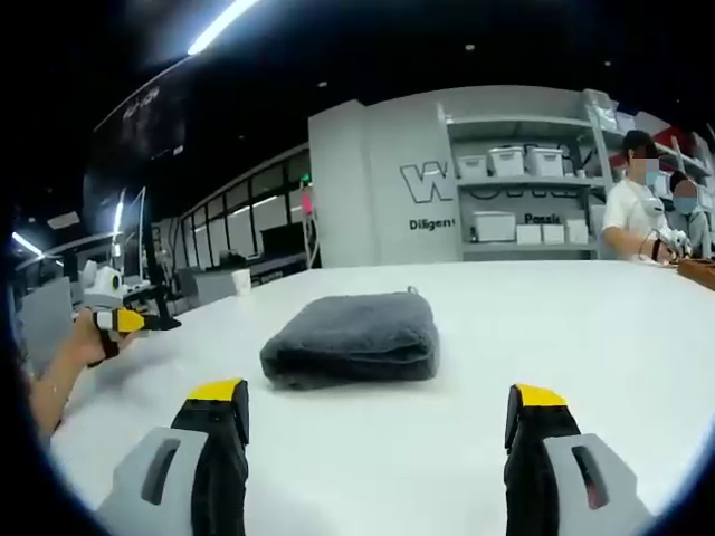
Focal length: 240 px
Question: Depth reading at the point at column 254, row 400, in m? Digits only.
Answer: 0.21

Question: Checking: how far is the point at column 364, row 207 from the point at column 394, row 383, in m? Digits only.
Answer: 2.52

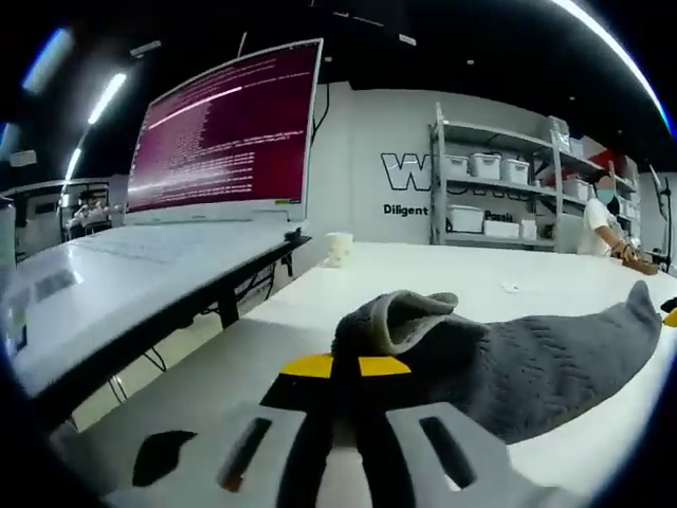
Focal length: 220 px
Question: Depth reading at the point at column 352, row 192, in m? Digits only.
Answer: 2.60

Question: Checking: how far is the point at column 185, row 386 from the point at column 290, row 158, in m? Digits only.
Answer: 0.24

